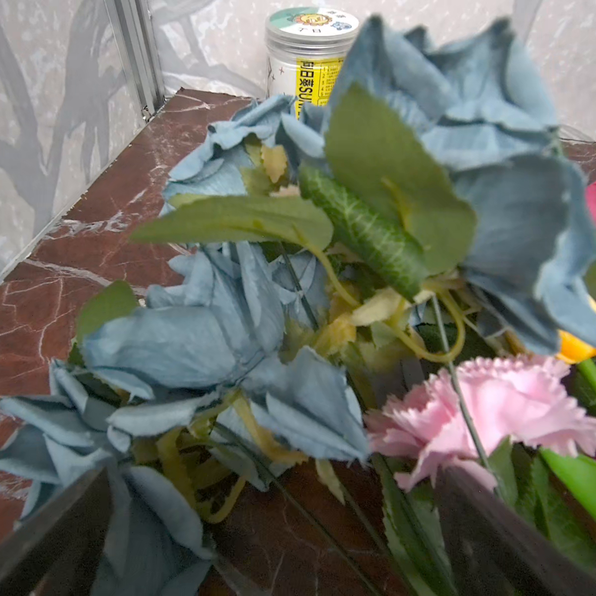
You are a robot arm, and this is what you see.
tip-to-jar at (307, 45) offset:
right 2.7 cm / up 13.5 cm / forward 25.7 cm
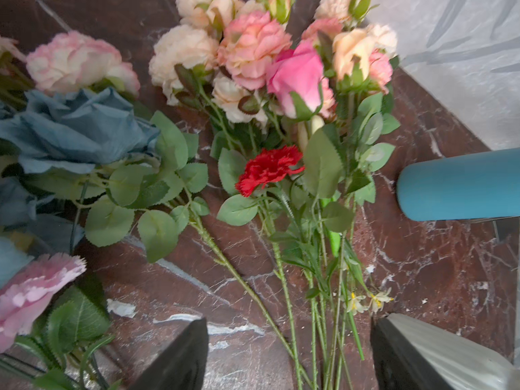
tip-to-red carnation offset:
left 2.0 cm / up 1.9 cm / forward 13.9 cm
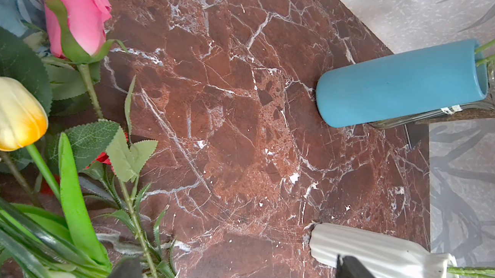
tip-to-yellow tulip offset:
left 14.3 cm / up 2.4 cm / forward 8.0 cm
